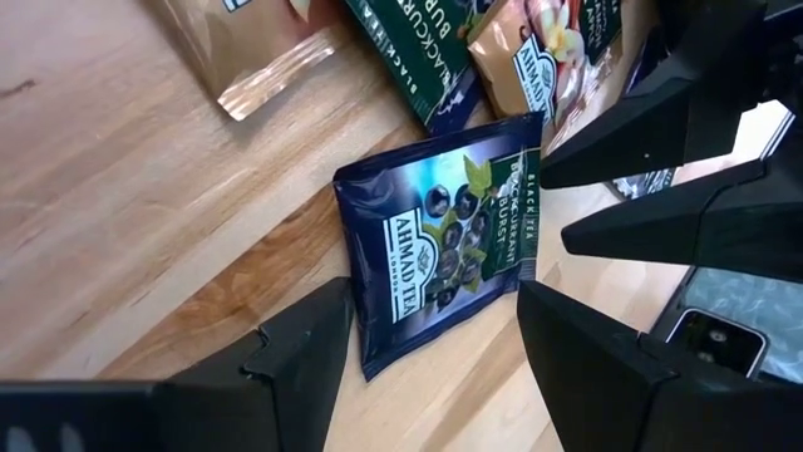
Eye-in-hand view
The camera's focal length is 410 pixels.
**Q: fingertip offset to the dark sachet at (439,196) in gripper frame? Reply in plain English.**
Your fingertips get to the dark sachet at (439,196) if you move the hand 0.001 meters to the left, 0.027 meters up and 0.008 meters forward.

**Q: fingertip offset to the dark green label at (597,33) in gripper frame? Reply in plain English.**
Your fingertips get to the dark green label at (597,33) if you move the hand 0.054 meters to the right, 0.071 meters up and 0.052 meters forward.

